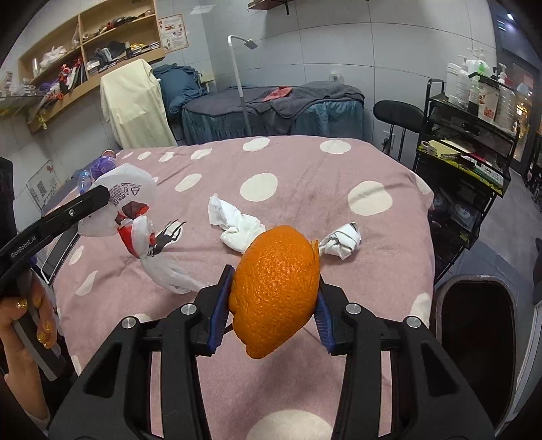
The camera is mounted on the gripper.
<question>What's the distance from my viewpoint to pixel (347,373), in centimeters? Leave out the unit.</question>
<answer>4.9</answer>
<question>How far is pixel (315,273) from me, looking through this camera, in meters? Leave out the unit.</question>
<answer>0.094</answer>
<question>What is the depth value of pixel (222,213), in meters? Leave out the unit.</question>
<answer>0.312</answer>
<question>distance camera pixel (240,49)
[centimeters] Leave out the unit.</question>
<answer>167.0</answer>
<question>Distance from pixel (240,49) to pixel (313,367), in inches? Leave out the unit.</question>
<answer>98.4</answer>
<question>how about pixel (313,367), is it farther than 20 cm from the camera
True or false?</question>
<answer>false</answer>
